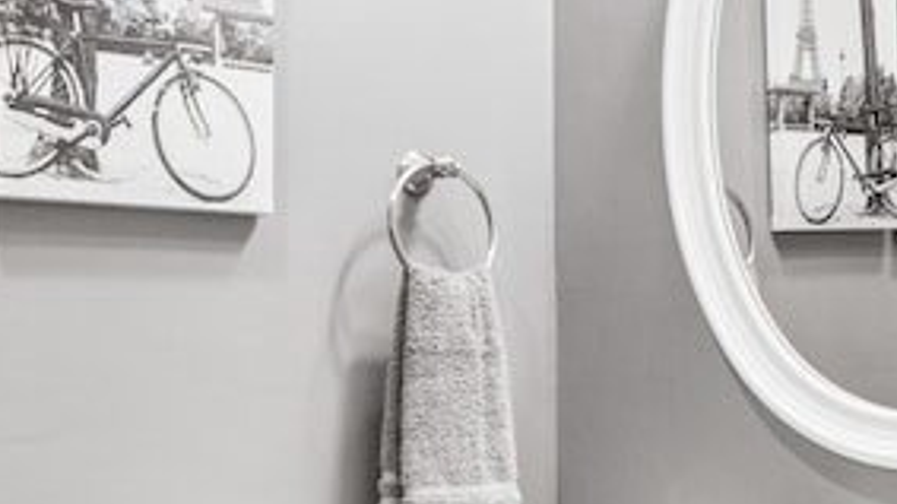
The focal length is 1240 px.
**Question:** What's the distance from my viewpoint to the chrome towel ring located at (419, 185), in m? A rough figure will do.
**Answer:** 1.41 meters

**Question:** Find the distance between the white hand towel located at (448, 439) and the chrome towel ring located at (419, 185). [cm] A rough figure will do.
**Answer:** 30 centimeters

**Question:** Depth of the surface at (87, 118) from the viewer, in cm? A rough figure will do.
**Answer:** 121 centimeters

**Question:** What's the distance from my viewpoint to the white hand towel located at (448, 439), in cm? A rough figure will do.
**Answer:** 130 centimeters

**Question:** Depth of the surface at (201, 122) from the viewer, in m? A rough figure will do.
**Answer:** 1.26 meters

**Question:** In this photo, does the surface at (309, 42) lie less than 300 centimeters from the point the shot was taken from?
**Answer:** yep

